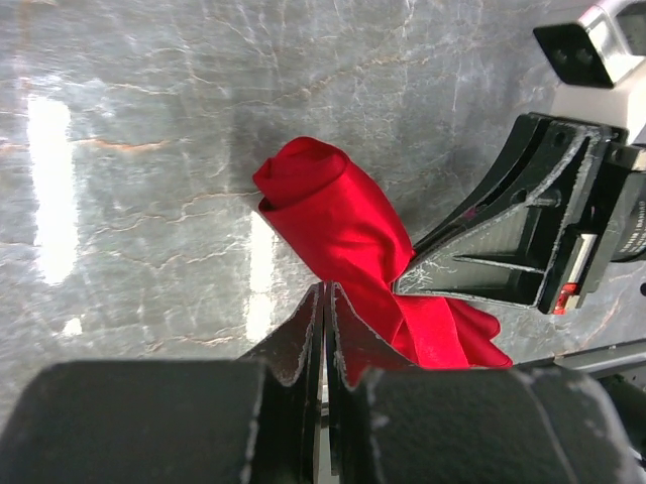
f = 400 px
point (581, 43) distance from point (240, 91) (cm) = 17.4
point (156, 304) distance from point (122, 86) (cm) = 11.8
point (175, 260) distance from point (532, 86) (cm) = 28.4
